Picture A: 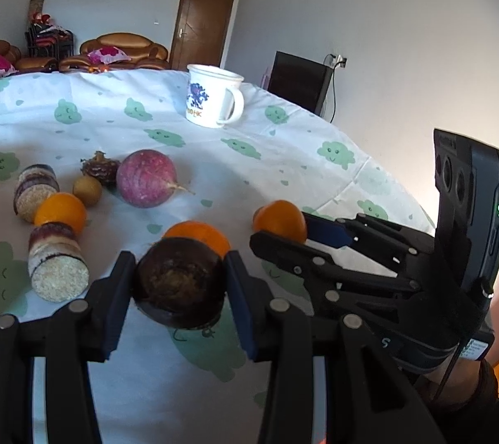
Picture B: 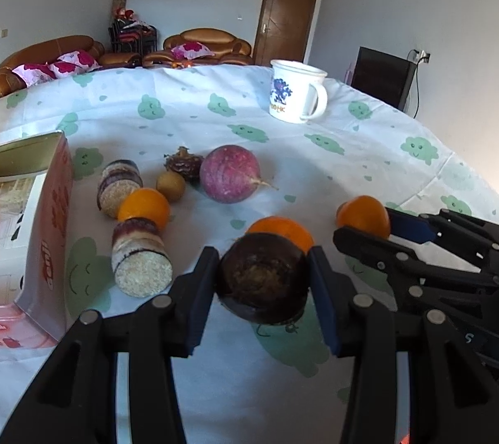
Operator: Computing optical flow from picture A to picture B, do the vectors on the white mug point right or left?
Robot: right
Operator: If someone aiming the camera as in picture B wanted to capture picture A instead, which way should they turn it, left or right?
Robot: right
